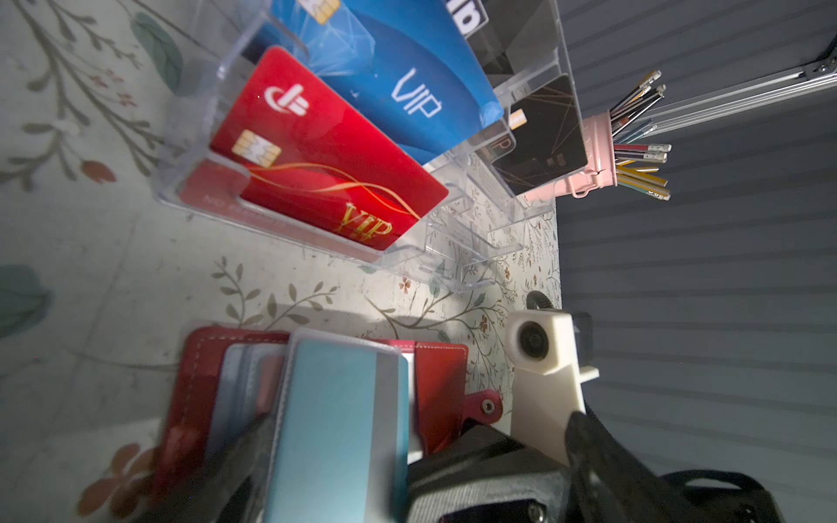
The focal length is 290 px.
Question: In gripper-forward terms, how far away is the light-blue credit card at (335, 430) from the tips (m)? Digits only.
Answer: 0.009

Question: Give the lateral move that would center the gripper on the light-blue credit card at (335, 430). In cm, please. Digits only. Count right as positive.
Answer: -3.0

